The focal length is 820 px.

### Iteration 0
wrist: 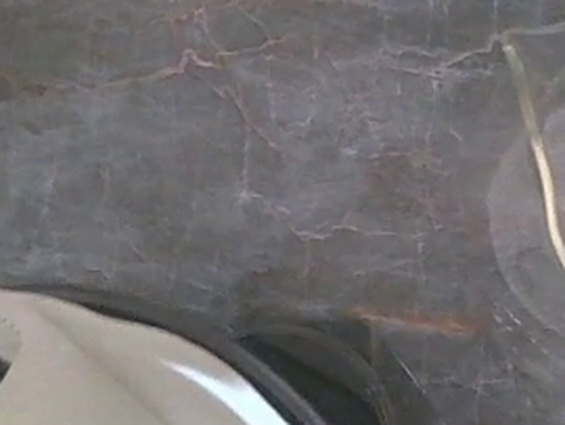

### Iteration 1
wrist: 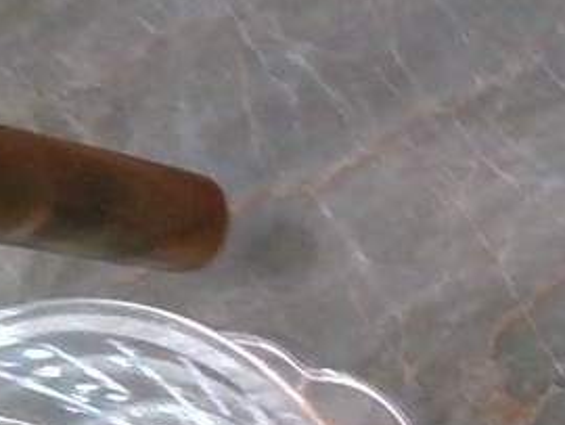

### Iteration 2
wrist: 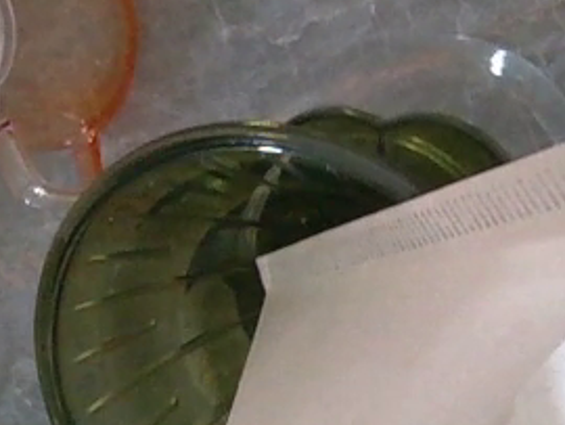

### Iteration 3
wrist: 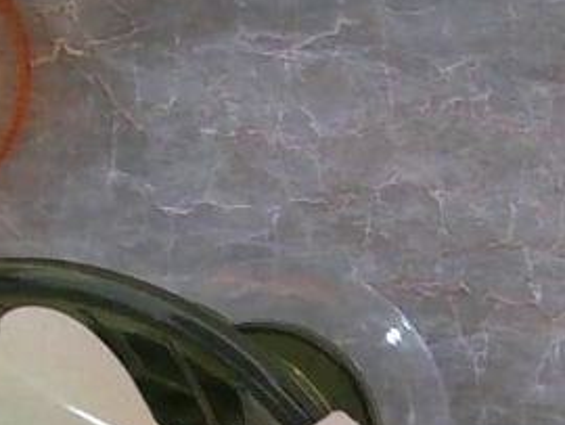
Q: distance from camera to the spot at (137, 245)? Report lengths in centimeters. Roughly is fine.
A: 30 cm.
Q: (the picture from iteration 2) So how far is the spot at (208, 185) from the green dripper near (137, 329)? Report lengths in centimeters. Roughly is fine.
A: 4 cm.
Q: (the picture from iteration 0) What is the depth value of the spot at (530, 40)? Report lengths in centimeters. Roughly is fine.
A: 27 cm.
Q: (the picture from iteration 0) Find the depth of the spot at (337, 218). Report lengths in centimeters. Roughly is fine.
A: 28 cm.
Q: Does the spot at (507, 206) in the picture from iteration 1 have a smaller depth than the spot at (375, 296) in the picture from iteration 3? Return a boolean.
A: True
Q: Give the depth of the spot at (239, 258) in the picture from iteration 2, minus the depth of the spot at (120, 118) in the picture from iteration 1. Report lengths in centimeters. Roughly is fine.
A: -3 cm.
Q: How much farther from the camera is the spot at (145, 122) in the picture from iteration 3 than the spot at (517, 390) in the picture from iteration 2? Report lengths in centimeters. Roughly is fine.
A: 19 cm.
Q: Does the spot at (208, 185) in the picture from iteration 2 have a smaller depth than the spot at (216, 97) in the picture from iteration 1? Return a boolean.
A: True
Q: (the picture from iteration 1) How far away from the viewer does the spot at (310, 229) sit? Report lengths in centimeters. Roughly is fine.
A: 21 cm.
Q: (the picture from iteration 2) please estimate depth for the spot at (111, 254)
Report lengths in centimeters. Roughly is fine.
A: 17 cm.
